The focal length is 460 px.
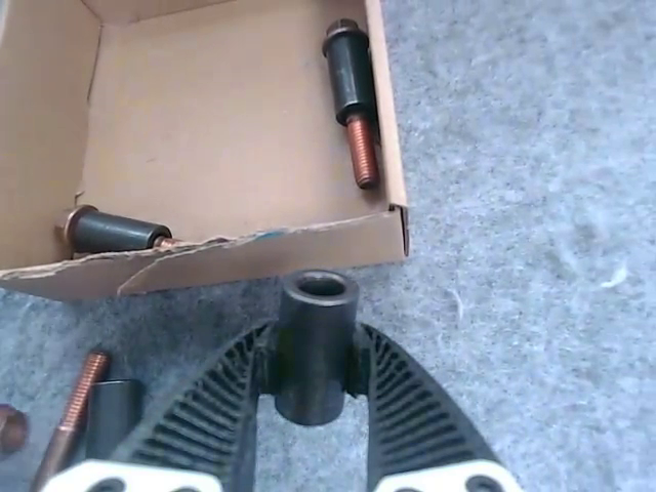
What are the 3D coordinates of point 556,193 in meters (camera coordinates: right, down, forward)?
(0.083, -0.021, 0.178)

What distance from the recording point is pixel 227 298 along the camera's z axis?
18.8cm

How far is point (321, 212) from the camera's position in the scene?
0.191m

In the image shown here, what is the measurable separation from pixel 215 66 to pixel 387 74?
114mm

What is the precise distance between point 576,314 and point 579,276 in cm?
1.4

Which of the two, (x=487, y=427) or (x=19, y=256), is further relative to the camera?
(x=19, y=256)

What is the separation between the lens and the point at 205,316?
0.188 meters

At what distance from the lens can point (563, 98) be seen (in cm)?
19.1

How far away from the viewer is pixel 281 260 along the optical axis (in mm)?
165

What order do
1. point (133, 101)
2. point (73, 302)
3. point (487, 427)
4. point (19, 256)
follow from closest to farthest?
point (487, 427)
point (19, 256)
point (73, 302)
point (133, 101)

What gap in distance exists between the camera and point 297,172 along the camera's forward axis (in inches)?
7.84

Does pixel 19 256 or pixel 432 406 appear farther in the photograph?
pixel 19 256

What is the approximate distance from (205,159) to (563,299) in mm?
158

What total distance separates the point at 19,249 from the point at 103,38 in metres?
0.127

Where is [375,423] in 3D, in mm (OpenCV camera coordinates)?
(7, 34, 89)

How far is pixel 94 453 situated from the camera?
0.536 feet

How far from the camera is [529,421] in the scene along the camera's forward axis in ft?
0.509
